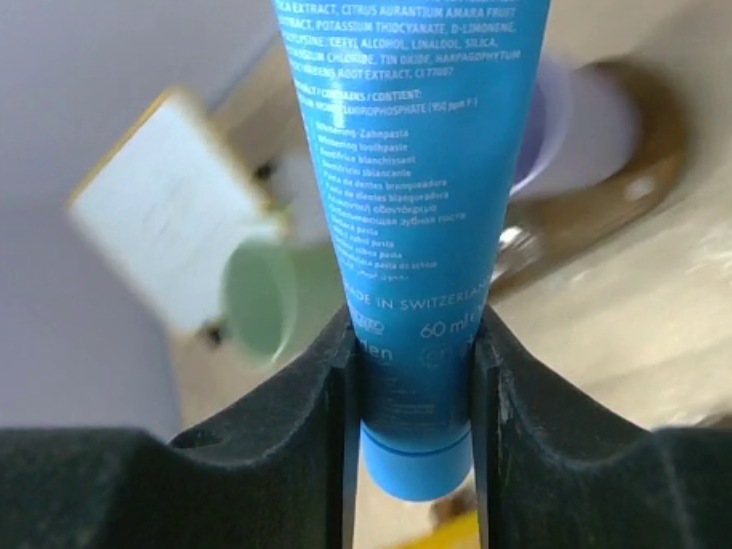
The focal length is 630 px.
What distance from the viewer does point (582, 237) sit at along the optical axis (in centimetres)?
38.5

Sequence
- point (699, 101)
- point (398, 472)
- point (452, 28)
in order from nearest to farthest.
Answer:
1. point (452, 28)
2. point (398, 472)
3. point (699, 101)

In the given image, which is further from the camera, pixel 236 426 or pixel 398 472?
pixel 398 472

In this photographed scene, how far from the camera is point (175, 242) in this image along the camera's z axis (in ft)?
2.249

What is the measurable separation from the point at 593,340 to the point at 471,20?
0.373 metres

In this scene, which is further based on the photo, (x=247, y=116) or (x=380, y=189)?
(x=247, y=116)

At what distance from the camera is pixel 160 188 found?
2.113 ft

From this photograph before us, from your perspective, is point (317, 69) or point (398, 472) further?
point (398, 472)

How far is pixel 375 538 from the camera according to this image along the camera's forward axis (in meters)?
0.593

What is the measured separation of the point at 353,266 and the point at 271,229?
49.4 centimetres

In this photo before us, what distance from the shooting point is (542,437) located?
0.071m

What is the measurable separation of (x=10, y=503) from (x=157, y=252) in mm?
716

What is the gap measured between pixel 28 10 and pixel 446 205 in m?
0.612

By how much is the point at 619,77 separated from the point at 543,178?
4.45 inches

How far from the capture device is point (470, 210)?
0.310 feet

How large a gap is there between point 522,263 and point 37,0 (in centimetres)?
47.9

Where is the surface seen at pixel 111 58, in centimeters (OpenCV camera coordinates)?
(-26.2, -22.4, 66.2)

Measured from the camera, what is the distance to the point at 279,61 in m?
0.670

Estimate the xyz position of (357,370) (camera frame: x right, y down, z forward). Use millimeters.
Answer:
(-1, 18, 118)

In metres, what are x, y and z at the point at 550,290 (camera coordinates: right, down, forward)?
(0.129, 0.011, 0.434)

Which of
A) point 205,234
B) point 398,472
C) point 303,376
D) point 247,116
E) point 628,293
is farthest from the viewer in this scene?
point 247,116

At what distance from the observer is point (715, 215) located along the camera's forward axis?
0.345 meters

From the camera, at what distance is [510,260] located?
42.5 centimetres
